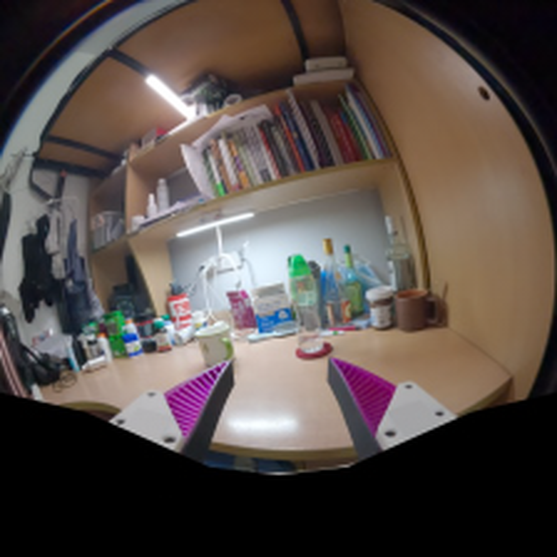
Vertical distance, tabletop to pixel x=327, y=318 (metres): 0.031
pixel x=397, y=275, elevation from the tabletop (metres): 0.133
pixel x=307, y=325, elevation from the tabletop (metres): 0.077
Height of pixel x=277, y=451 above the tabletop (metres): 0.000
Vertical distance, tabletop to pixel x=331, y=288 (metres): 0.127
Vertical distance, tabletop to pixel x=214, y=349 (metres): 0.050
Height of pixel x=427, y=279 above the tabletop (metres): 0.111
